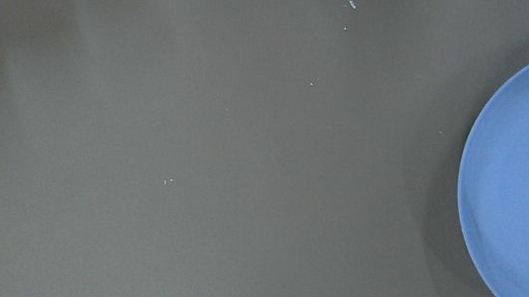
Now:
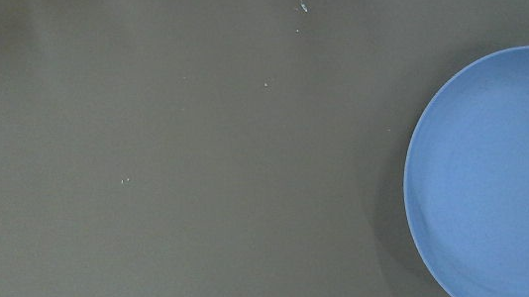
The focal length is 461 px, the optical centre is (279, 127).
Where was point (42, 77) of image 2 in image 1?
[87, 76]
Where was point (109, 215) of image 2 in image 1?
[153, 215]
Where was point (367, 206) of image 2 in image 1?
[416, 211]
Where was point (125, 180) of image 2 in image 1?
[169, 181]
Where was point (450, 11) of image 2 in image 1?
[507, 7]
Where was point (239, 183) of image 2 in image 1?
[284, 185]
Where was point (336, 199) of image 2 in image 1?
[384, 203]
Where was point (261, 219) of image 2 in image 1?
[306, 222]
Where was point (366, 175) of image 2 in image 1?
[415, 179]
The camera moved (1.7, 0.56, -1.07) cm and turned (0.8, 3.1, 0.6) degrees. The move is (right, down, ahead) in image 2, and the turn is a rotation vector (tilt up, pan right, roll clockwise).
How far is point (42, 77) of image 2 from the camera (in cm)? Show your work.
In image 1: (87, 76)
Lens distortion: small
With the camera's turn undone = (87, 76) rotated by (-0.8, -3.1, -0.6) degrees = (57, 84)
Shift in x = 57 - 42 = 15 px
Pixels from centre = 57 - 279 = -222 px
Depth = (focal length · move right - pixels from centre · move ahead) / shift = (461 · 1.7 - (-222) · (-1.07)) / 15 = (783.7 - 237.54) / 15 = 546.16 / 15 = 36.4 cm
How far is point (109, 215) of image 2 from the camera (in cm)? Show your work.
In image 1: (153, 215)
Lens distortion: small
With the camera's turn undone = (153, 215) rotated by (-0.8, -3.1, -0.6) degrees = (126, 225)
Shift in x = 126 - 109 = 17 px
Pixels from centre = 126 - 279 = -153 px
Depth = (focal length · move right - pixels from centre · move ahead) / shift = (461 · 1.7 - (-153) · (-1.07)) / 17 = (783.7 - 163.71) / 17 = 619.99 / 17 = 36.5 cm
